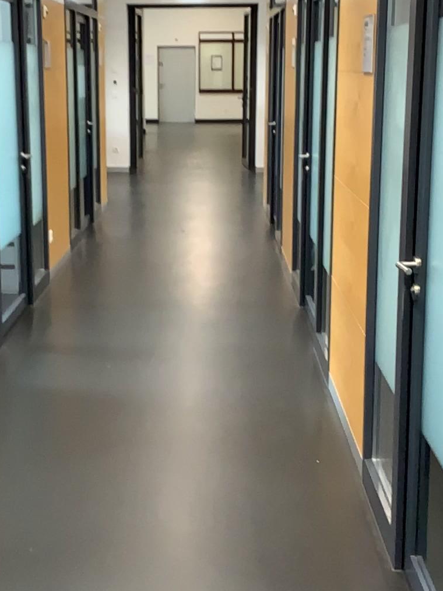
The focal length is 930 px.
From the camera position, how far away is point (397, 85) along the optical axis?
10.5 ft

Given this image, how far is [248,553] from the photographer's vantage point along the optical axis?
10.3 ft

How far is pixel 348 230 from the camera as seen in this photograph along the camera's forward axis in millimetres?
3963

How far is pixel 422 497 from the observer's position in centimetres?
303

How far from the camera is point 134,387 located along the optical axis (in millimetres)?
4621

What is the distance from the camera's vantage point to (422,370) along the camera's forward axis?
2834 mm

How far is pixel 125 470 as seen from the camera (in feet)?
12.2

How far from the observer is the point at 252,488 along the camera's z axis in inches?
142

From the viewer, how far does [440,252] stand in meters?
2.65
